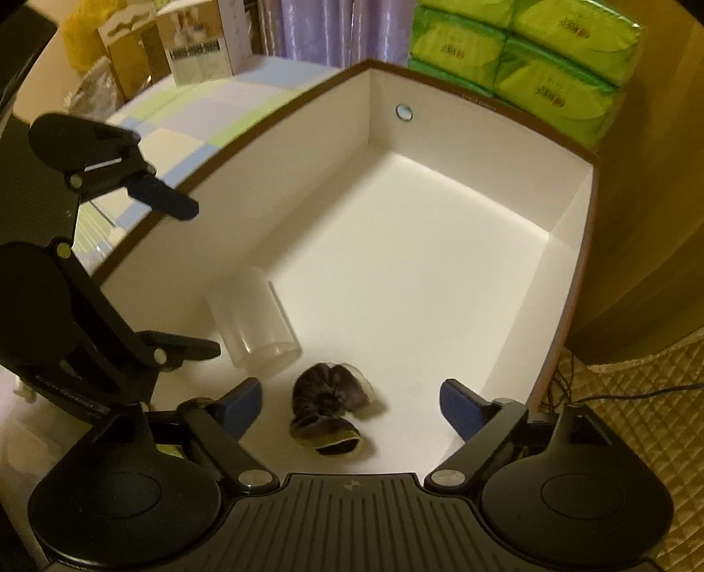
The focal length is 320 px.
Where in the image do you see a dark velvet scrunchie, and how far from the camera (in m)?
(330, 405), 0.210 m

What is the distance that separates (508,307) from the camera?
275 millimetres

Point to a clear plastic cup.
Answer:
(255, 326)

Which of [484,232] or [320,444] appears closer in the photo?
[320,444]

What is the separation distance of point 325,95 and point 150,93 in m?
0.546

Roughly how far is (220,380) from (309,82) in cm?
49.1

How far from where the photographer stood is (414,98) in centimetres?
28.4

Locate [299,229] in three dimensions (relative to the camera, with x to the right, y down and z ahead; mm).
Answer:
(-50, -73, 315)

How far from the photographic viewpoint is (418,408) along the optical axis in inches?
9.40

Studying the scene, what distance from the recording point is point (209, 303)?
0.915 ft

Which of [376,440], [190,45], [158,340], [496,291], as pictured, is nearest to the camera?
[158,340]

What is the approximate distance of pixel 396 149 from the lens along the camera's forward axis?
1.171 feet

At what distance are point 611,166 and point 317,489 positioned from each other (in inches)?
21.27

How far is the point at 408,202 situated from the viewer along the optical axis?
32.8cm

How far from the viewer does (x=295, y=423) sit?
0.205m

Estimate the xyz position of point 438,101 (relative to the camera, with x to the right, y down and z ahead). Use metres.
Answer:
(0.086, -0.199, 0.271)

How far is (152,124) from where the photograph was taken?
0.441 m

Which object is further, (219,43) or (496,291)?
(219,43)

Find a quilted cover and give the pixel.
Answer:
(638,418)

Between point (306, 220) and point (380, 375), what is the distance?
0.168m
